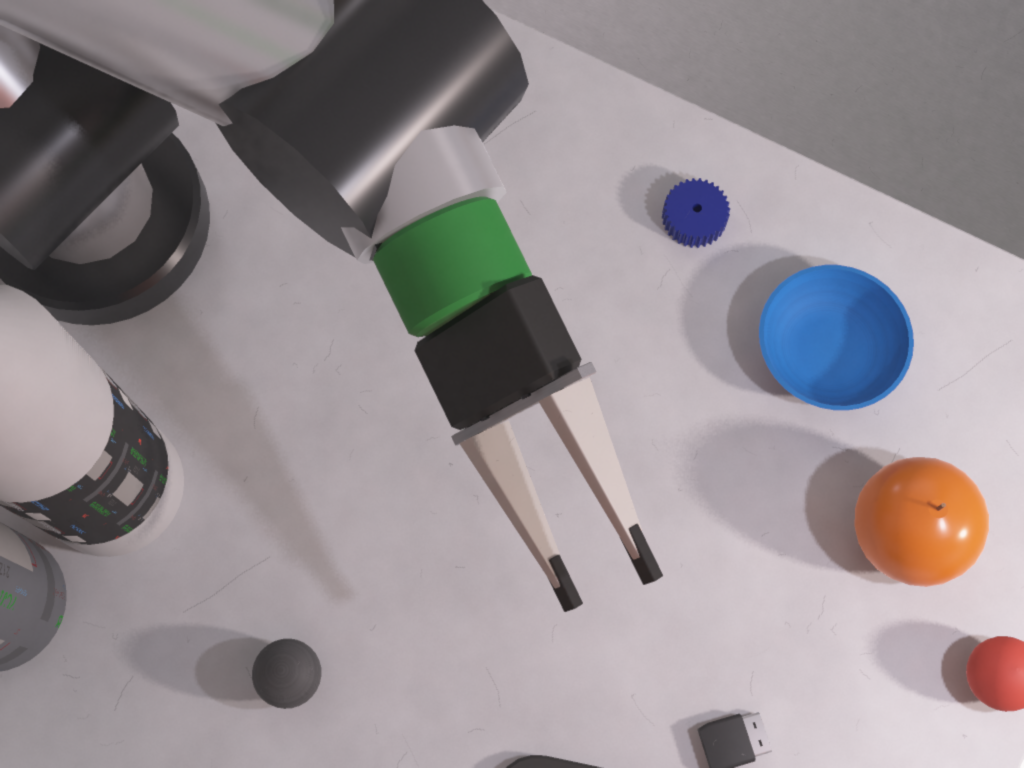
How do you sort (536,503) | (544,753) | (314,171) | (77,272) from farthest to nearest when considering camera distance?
(77,272), (544,753), (536,503), (314,171)

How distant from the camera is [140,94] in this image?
74.7 centimetres

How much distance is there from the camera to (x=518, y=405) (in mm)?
678

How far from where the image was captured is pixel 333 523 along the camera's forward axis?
0.839m

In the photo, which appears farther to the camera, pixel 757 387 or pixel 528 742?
pixel 757 387

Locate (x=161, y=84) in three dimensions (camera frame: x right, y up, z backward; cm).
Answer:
(-16.8, 14.4, -65.8)

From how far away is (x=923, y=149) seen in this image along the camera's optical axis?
1711 millimetres

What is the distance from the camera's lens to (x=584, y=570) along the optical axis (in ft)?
2.723

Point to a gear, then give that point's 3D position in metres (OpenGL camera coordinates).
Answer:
[695, 213], at (0.118, 0.110, -0.882)

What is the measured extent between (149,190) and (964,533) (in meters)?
0.531

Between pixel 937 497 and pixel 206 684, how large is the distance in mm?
437

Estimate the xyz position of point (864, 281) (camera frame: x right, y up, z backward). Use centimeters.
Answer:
(22.1, 6.4, -86.1)

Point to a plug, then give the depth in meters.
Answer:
(734, 740), 0.791 meters

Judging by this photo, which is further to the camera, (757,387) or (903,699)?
(757,387)

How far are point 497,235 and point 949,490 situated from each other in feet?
1.003

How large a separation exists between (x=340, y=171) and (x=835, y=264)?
385 millimetres

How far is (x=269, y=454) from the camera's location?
85.2cm

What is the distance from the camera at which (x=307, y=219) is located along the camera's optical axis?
72.1cm

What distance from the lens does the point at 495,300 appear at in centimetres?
65.8
